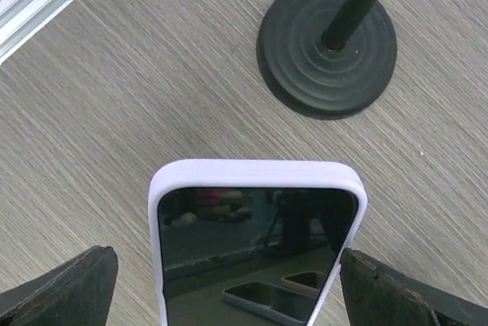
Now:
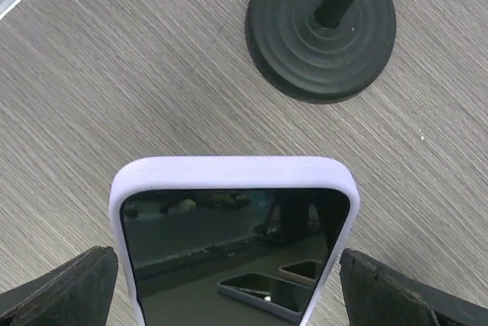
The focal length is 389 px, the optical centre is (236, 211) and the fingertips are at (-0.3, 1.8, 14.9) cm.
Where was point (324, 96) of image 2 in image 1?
[330, 112]
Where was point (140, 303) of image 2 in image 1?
[165, 300]
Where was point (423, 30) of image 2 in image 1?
[422, 53]
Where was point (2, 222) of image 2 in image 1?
[25, 226]
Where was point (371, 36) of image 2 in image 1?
[373, 58]
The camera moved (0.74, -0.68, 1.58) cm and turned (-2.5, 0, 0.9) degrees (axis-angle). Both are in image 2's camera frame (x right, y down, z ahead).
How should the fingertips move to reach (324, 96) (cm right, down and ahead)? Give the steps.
Match in image 1: (330, 112)
Lens distortion: small
With the camera's turn undone = (330, 112) rotated by (2.5, 0, -0.9) degrees = (329, 92)
Parallax in x = 329 - 324 = 5 px, too small to triangulate
Depth ≈ 28.2 cm
Right of the camera = (x - centre x) * depth / focal length = (324 - 236) * 28.2 / 389 = 6.4 cm
Down from the camera = (y - centre y) * depth / focal length = (96 - 211) * 28.2 / 389 = -8.3 cm
From the fingertips = (right, down, depth) - fingertips = (6.4, -8.3, 28.2) - (-0.3, 1.8, 14.9) = (6.7, -10.1, 13.3) cm
Between the fingers? no
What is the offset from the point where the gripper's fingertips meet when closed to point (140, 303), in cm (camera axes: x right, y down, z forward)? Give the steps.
Match in image 1: (165, 300)
Lens distortion: small
With the camera's turn undone = (165, 300) rotated by (2.5, 0, -0.9) degrees = (167, 283)
Parallax in x = 167 - 140 = 27 px
Pixels from centre = 167 - 236 = -69 px
Depth = (focal length * move right - pixels from centre * move ahead) / parallax = (389 * 0.74 - (-69) * 1.58) / 27 = (287.86 - (-109.02)) / 27 = 396.88 / 27 = 14.7 cm
Right of the camera = (x - centre x) * depth / focal length = (140 - 236) * 14.7 / 389 = -3.6 cm
Down from the camera = (y - centre y) * depth / focal length = (303 - 211) * 14.7 / 389 = 3.5 cm
From the fingertips = (right, down, depth) - fingertips = (-3.6, 3.5, 14.7) - (-0.3, 1.8, 14.9) = (-3.3, 1.7, -0.2) cm
Between the fingers? maybe
